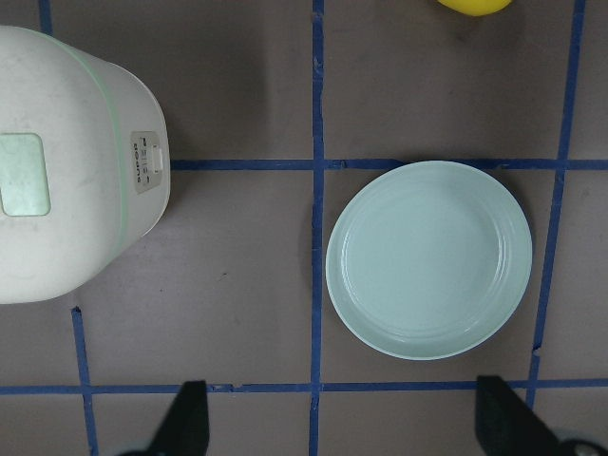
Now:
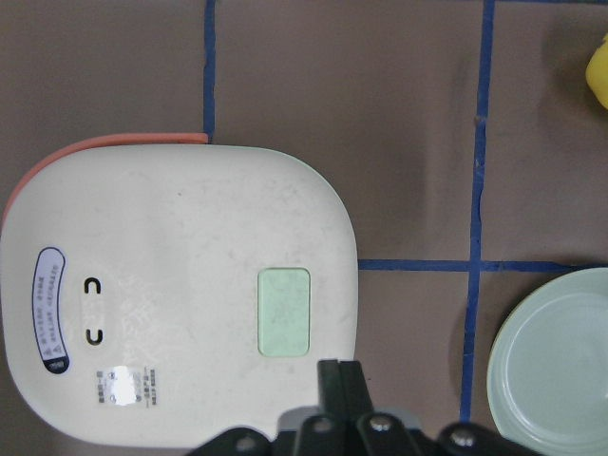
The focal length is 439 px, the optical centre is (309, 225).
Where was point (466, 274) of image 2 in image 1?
[311, 172]
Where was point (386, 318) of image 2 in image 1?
[236, 216]
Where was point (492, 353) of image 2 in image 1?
[331, 246]
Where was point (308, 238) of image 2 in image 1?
[35, 105]
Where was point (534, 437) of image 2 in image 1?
[378, 324]
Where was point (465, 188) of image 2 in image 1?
[305, 87]
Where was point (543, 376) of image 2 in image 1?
[385, 268]
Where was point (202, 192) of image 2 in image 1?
out of view
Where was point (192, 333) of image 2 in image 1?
out of view
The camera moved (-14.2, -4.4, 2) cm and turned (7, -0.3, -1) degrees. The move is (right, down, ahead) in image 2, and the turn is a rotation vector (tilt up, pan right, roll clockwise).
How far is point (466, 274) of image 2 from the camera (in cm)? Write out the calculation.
Match in image 1: (311, 172)
Lens distortion: small
With the camera's turn undone = (311, 172) rotated by (-7, 0.3, 1) degrees = (314, 226)
Shift in x = 314 − 466 = -152 px
Pixels from centre = 314 − 309 = 5 px
Depth = (focal length × move right − pixels from centre × move ahead) / shift = (439 × (-14.2) − 5 × 2) / (-152) = (-6233.8 − 10) / (-152) = -6243.8 / (-152) = 41.1 cm
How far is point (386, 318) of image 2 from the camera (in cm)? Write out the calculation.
Match in image 1: (236, 216)
Lens distortion: small
With the camera's turn undone = (236, 216) rotated by (-7, 0.3, 1) degrees = (238, 269)
Shift in x = 238 − 386 = -148 px
Pixels from centre = 238 − 309 = -71 px
Depth = (focal length × move right − pixels from centre × move ahead) / shift = (439 × (-14.2) − (-71) × 2) / (-148) = (-6233.8 − (-142)) / (-148) = -6091.8 / (-148) = 41.2 cm
